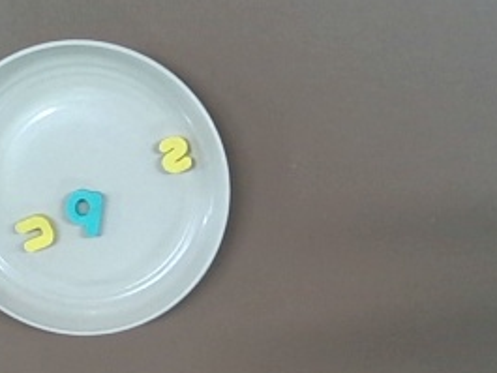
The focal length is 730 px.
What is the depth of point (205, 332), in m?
0.538
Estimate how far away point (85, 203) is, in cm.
50.5
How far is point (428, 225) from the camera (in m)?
0.516
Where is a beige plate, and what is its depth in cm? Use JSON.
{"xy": [89, 94], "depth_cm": 48.5}
